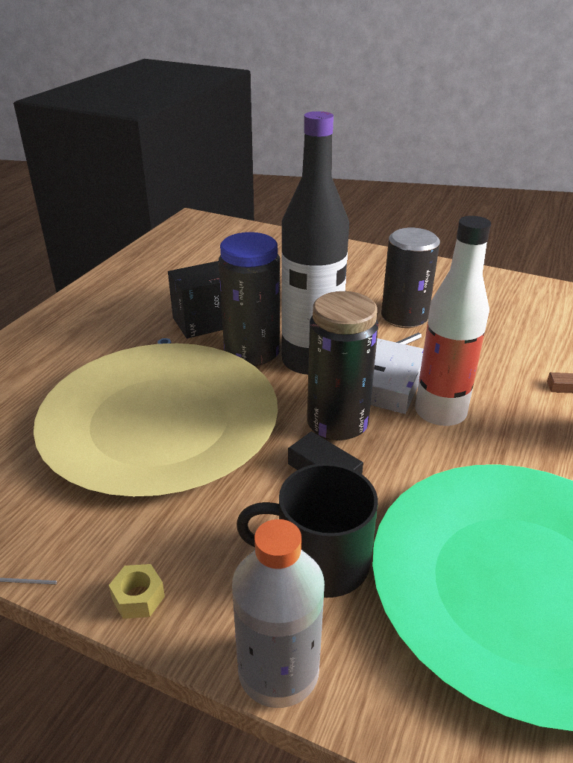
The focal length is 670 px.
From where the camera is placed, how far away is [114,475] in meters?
0.678

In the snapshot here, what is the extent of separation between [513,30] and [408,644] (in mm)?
3395

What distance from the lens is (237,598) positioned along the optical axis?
447 millimetres

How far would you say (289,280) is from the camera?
0.773 m

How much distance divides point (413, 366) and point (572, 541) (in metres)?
0.269

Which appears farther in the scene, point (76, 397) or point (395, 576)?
point (76, 397)

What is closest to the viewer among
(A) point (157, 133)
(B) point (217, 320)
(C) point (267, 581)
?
(C) point (267, 581)

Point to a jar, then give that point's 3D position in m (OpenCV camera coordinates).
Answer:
[251, 296], at (-0.041, -0.099, 0.785)

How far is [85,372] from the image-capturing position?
81.1 cm

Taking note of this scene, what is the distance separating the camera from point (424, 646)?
519 mm

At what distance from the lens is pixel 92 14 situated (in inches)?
134.41

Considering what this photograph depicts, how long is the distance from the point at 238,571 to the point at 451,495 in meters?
0.275

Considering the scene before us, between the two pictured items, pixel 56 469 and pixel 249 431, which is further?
pixel 249 431

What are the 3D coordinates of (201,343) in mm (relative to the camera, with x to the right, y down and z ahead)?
(-112, -50, 892)

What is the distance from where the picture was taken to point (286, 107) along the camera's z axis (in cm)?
354.2

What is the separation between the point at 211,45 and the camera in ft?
11.205

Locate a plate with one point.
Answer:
(155,419)

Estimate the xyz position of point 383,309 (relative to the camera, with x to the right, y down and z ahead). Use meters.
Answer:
(0.134, -0.100, 0.933)

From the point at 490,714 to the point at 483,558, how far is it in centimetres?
14.2
